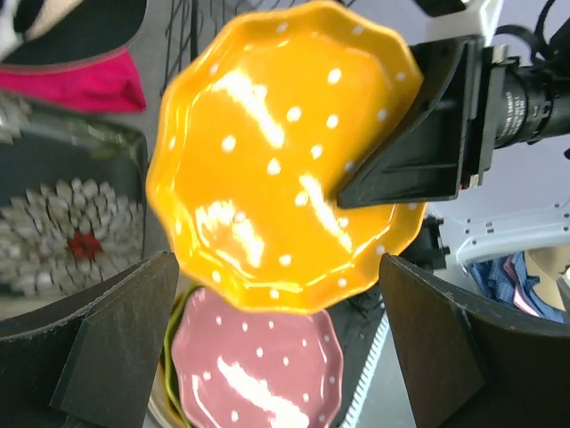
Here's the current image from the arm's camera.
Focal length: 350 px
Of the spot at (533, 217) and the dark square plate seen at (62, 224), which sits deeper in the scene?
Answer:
The spot at (533, 217).
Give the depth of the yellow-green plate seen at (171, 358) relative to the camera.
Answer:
0.319 meters.
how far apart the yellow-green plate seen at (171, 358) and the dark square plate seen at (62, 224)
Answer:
0.163 meters.
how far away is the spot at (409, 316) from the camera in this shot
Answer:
0.115 meters.
